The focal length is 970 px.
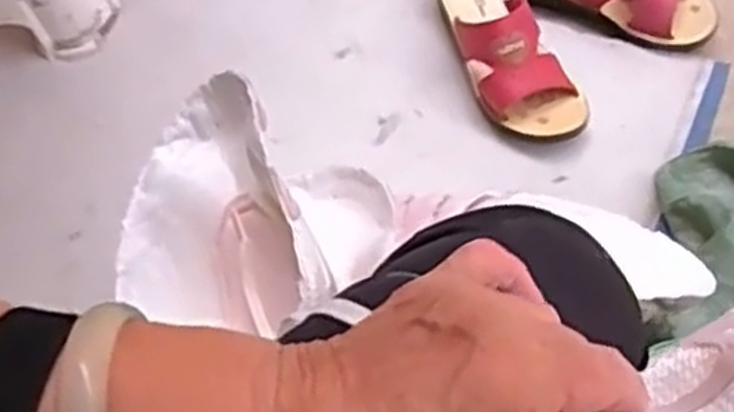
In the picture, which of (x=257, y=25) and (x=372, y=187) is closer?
(x=372, y=187)

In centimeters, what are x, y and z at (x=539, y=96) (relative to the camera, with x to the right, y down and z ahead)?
(16.0, -10.2, 89.2)

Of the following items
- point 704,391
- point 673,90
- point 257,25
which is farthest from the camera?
point 257,25

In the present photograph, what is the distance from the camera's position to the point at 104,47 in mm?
1031

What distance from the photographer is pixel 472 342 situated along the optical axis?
0.923ft

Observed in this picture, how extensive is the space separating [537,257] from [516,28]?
0.525 meters

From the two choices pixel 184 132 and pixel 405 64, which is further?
pixel 405 64

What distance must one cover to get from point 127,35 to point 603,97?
0.486 meters

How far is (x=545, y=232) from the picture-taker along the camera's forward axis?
39.3 centimetres

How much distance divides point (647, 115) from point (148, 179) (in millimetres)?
508

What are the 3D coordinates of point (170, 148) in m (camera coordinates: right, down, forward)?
(-0.115, -0.034, 0.596)

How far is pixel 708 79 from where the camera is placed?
3.012ft

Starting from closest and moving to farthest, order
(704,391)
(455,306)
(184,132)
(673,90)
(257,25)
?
(455,306) → (704,391) → (184,132) → (673,90) → (257,25)

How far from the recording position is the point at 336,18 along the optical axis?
3.264 ft

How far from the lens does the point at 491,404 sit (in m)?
0.271

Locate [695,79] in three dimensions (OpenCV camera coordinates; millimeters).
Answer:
(318, -123, 917)

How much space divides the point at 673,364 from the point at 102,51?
79.4 centimetres

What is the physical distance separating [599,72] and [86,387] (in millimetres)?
738

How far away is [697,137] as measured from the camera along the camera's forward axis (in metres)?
0.887

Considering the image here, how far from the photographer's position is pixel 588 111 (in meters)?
0.898

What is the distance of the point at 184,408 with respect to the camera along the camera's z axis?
0.913ft

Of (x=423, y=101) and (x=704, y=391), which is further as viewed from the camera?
(x=423, y=101)

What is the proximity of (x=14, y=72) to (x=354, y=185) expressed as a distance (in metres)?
0.507
